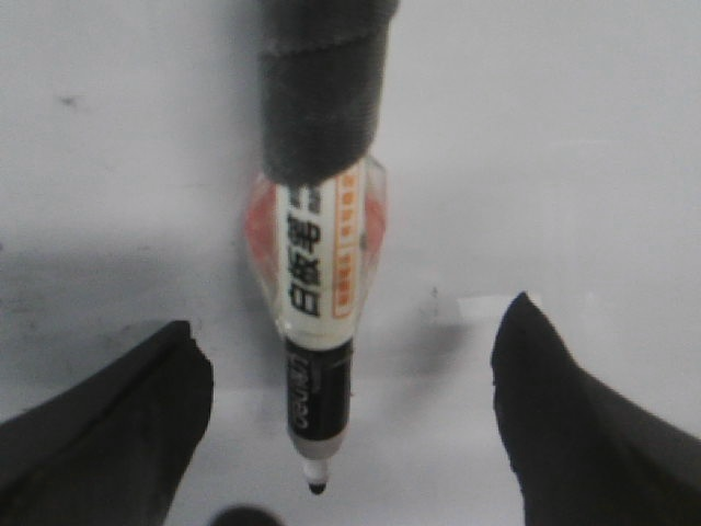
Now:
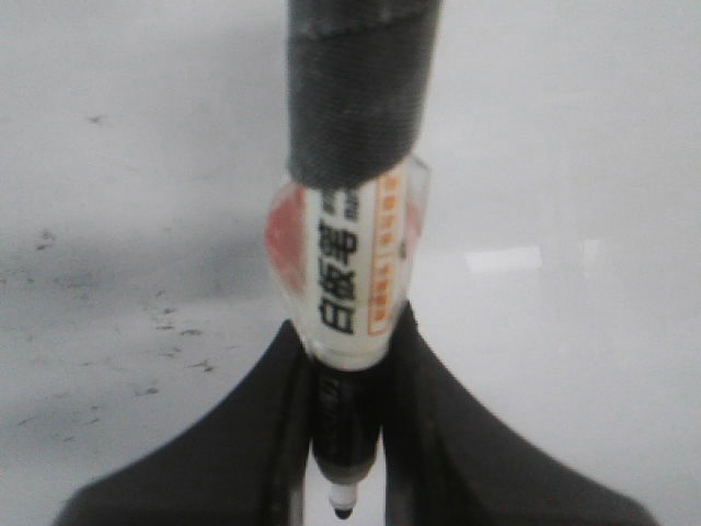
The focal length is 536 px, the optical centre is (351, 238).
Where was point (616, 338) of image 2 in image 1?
[678, 409]
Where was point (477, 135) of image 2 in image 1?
[557, 153]
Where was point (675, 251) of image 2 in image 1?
out of view
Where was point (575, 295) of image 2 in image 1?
[641, 356]
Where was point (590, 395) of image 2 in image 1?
hidden
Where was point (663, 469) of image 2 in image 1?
out of view
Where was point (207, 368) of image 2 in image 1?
hidden
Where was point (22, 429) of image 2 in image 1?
out of view
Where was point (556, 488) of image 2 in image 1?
on the gripper
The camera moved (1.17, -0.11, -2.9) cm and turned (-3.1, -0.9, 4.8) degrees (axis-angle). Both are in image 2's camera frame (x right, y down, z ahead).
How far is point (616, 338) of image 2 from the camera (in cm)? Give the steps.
Same point in image 1: (678, 409)
Lens distortion: small
Corrected for the turn = (678, 409) rotated by (3.1, 0.9, -4.8) degrees = (697, 351)
Shift in x = 697 - 616 = 81 px
Pixels from centre = 697 - 351 = 346 px
Depth = (focal length * move right - pixels from centre * move ahead) / shift = (536 * 1.17 - 346 * (-2.9)) / 81 = (627.12 - (-1003.4)) / 81 = 1630.52 / 81 = 20.1 cm
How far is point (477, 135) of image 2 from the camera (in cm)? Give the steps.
Same point in image 1: (557, 153)
Lens distortion: small
Corrected for the turn = (557, 153) rotated by (3.1, 0.9, -4.8) degrees = (560, 105)
Shift in x = 560 - 477 = 83 px
Pixels from centre = 560 - 351 = 209 px
Depth = (focal length * move right - pixels from centre * move ahead) / shift = (536 * 1.17 - 209 * (-2.9)) / 83 = (627.12 - (-606.1)) / 83 = 1233.22 / 83 = 14.9 cm
